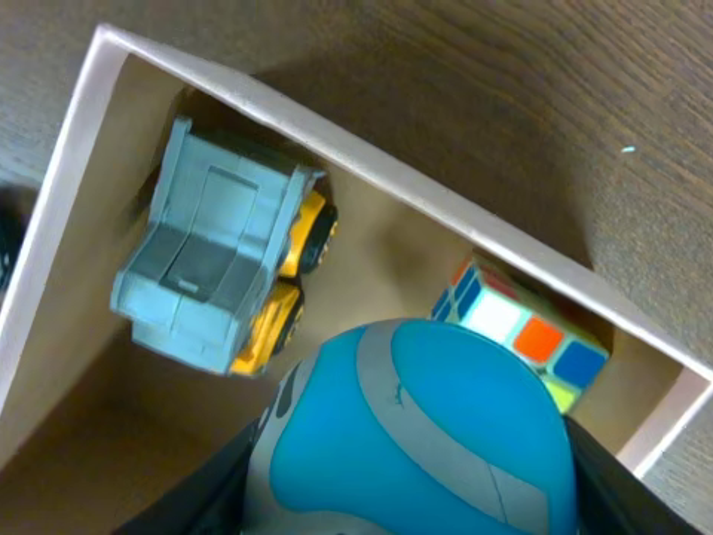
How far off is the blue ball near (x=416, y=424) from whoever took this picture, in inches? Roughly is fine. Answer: It's about 3in away.
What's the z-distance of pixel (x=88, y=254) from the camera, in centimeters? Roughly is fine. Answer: Its depth is about 17cm.
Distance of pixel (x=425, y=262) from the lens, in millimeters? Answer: 230mm, roughly.
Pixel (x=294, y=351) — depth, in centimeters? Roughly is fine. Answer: Estimated at 25cm.
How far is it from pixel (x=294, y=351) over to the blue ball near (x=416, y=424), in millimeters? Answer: Just about 183mm.
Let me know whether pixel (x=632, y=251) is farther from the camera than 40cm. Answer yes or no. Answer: No
